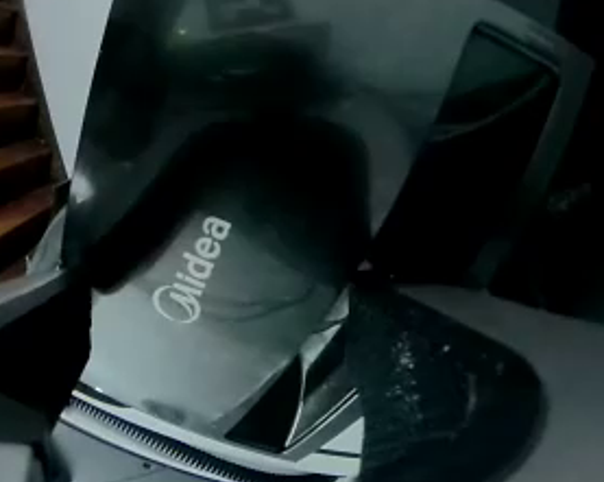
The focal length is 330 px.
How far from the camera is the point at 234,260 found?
0.083m

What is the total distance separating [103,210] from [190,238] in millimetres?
24

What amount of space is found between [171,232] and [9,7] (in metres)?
1.996

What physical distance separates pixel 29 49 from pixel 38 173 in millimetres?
693

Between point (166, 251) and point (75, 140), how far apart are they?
5.936 ft

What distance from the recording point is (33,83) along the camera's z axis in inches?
48.35

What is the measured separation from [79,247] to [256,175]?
2.15 inches

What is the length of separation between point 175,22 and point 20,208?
174.8 centimetres

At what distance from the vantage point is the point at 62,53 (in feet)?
3.949

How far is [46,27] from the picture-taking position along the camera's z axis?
3.680 ft

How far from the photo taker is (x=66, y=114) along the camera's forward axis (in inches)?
52.87

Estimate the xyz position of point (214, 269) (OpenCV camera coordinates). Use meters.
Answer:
(-0.021, 0.008, 0.084)

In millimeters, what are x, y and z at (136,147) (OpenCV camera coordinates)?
(-37, -20, 67)

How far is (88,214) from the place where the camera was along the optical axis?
0.249 ft

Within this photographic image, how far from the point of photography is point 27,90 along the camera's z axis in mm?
1231

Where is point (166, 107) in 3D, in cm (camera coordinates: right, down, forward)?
(-2.9, -2.7, 6.3)

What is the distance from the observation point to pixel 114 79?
0.059 metres

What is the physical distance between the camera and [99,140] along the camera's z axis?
6.6 centimetres
